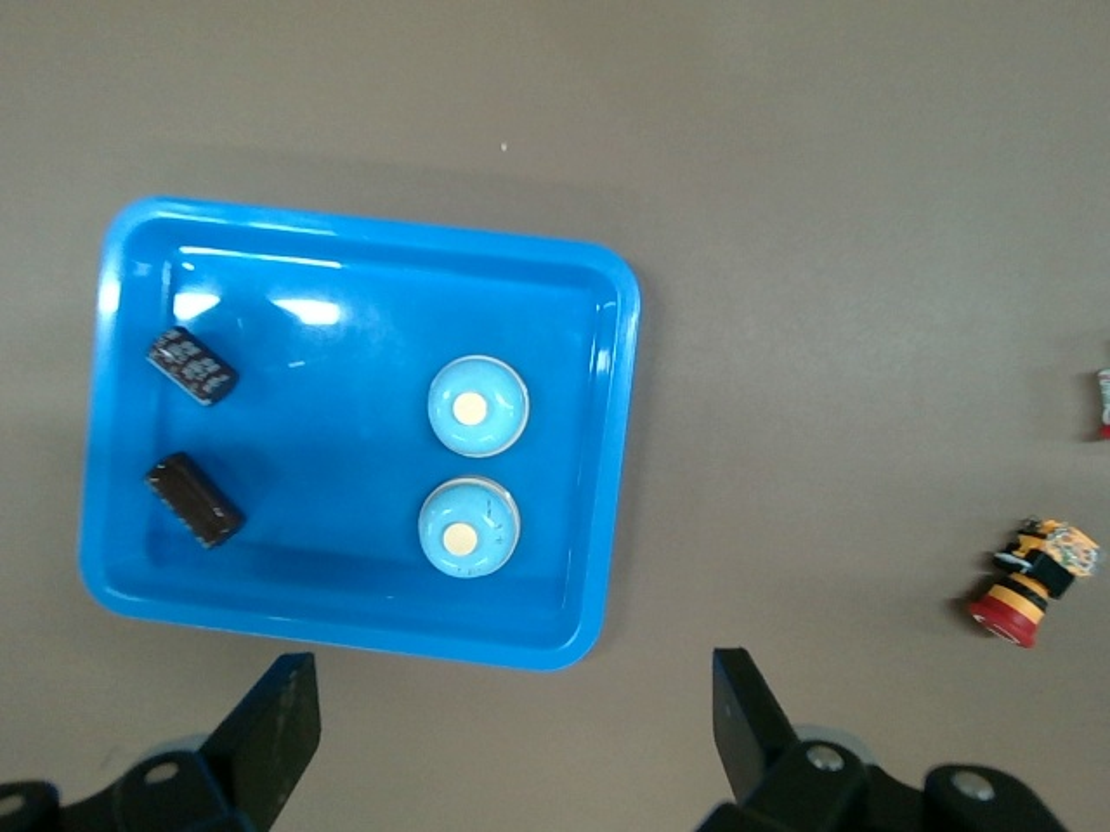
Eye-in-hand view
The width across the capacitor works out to 2.7 cm.
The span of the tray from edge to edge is 32.4 cm.
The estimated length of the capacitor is 5.1 cm.
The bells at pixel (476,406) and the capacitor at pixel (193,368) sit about 17.9 cm from each other.
